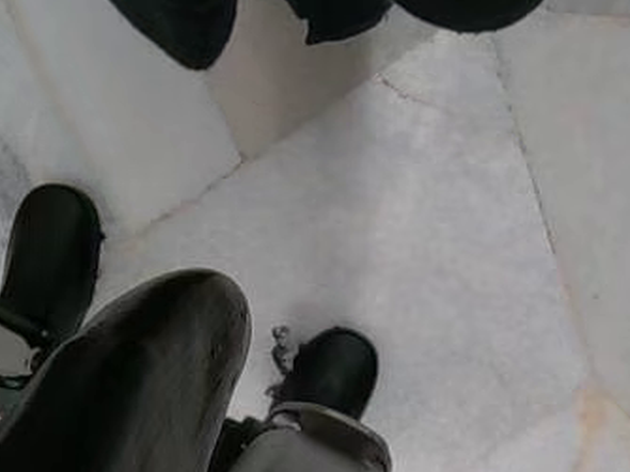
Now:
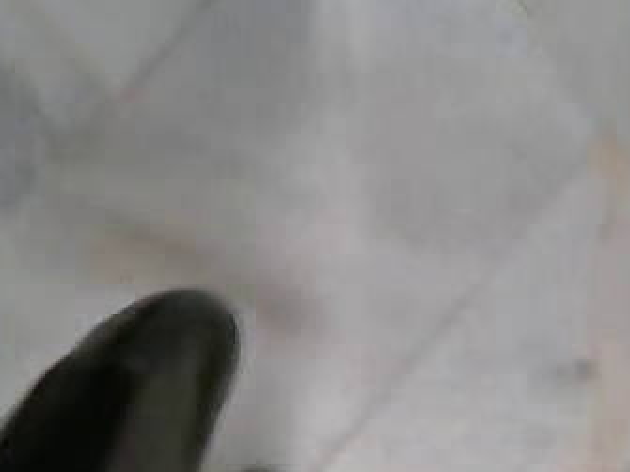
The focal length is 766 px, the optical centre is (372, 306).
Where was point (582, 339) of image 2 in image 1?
out of view
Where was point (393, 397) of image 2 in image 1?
out of view
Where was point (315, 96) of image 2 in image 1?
[320, 280]
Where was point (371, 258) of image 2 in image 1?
hidden
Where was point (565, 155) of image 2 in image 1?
[551, 392]
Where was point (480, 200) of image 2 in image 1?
[455, 416]
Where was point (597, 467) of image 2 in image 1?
out of view
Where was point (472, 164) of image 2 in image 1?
[457, 380]
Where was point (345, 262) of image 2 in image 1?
hidden
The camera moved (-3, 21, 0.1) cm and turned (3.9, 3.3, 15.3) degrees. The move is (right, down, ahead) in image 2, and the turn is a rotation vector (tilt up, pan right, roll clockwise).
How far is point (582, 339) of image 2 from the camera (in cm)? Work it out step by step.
Match in image 1: out of view, so can't triangulate
Estimated depth ≈ 66.4 cm
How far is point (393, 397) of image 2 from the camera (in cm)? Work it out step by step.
Match in image 1: out of view, so can't triangulate
Estimated depth ≈ 64.2 cm
